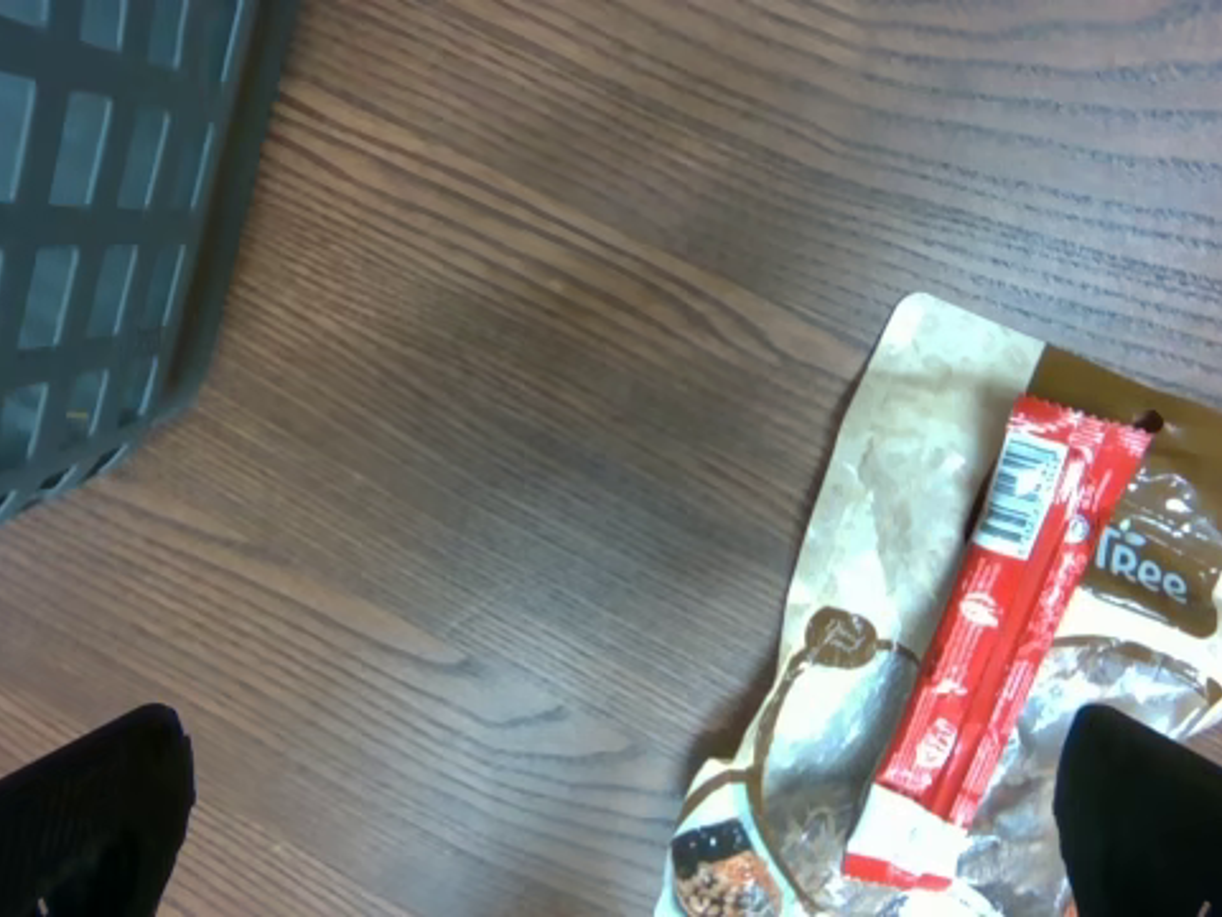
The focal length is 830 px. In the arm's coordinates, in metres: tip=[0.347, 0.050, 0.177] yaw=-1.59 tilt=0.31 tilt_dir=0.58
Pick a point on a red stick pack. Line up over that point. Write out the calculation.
Red stick pack: pixel (1067, 467)
Where the gripper would land: (708, 455)
Error right in the picture ~ 0.096 m
Error up in the picture ~ 0.009 m
Picture right, in the arm's axes = (cos(yaw), sin(yaw)) = (cos(-1.59), sin(-1.59)) = (-0.019, -1.000)
Picture up, in the arm's axes = (-sin(yaw), cos(yaw)) = (1.000, -0.019)
Move = error right * picture right + error up * picture up = 0.096 * (-0.019, -1.000) + 0.009 * (1.000, -0.019) = (0.007, -0.096) m
Goal = tip + move = (0.347, 0.050) + (0.007, -0.096) = (0.354, -0.046) m
Length of the move = sqrt(0.007**2 + (-0.096)**2) = 0.096 m
Lined up before the move (within 0.02 m)? 0.096 >= 0.02, so no
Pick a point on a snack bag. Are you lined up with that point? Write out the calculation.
Snack bag: pixel (1220, 599)
Where the gripper would land: (708, 455)
Error right in the picture ~ 0.145 m
Error up in the picture ~ -0.029 m
Picture right, in the arm's axes = (cos(yaw), sin(yaw)) = (cos(-1.59), sin(-1.59)) = (-0.019, -1.000)
Picture up, in the arm's axes = (-sin(yaw), cos(yaw)) = (1.000, -0.019)
Move = error right * picture right + error up * picture up = 0.145 * (-0.019, -1.000) + (-0.029) * (1.000, -0.019) = (-0.032, -0.144) m
Goal = tip + move = (0.347, 0.050) + (-0.032, -0.144) = (0.315, -0.094) m
Length of the move = sqrt((-0.032)**2 + (-0.144)**2) = 0.148 m
Lined up (within 0.02 m)? 0.148 >= 0.02, so no
